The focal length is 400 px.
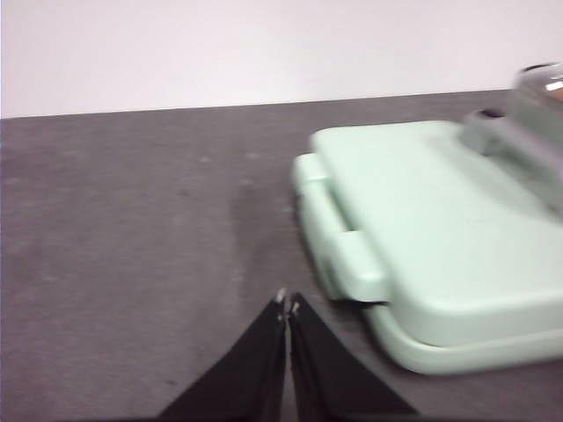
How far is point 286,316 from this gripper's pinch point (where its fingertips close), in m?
0.02

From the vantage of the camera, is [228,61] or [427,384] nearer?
[427,384]

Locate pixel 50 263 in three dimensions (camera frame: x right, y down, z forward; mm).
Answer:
(-218, 48, 369)

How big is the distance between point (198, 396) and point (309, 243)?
0.29 meters

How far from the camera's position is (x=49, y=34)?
59.3cm

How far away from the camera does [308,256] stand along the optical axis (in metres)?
0.38

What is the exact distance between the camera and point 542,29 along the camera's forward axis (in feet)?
2.45

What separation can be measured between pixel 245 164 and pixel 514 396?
0.38 m

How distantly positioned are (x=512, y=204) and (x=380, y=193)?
0.311ft

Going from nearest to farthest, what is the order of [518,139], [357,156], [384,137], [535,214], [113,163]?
[535,214] → [518,139] → [357,156] → [384,137] → [113,163]

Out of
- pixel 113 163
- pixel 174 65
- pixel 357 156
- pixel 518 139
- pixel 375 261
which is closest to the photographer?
pixel 375 261

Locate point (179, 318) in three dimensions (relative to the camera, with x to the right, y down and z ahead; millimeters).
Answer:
(-87, 85, 318)

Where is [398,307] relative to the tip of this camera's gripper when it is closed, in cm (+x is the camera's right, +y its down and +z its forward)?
(6.6, 2.8, 11.8)

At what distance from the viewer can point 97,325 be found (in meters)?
0.31

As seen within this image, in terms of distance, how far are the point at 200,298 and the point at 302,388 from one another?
0.834ft

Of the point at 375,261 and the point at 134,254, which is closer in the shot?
the point at 375,261

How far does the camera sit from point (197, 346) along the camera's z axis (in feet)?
0.97

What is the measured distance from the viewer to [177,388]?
10.65 inches

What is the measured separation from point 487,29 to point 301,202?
594mm

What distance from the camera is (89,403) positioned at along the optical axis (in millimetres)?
261

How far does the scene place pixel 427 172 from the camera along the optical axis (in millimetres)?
336

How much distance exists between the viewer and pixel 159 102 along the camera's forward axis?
68.0cm

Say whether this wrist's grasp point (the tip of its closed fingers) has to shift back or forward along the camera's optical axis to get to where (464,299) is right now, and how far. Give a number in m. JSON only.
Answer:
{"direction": "forward", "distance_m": 0.102}

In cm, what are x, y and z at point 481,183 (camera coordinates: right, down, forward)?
(15.5, -2.3, 32.1)

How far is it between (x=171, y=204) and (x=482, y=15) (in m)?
0.64

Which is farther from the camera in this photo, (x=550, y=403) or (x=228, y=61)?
(x=228, y=61)

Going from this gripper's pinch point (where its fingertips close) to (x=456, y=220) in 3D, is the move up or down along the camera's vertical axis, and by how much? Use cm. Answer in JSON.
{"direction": "up", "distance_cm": 2.4}
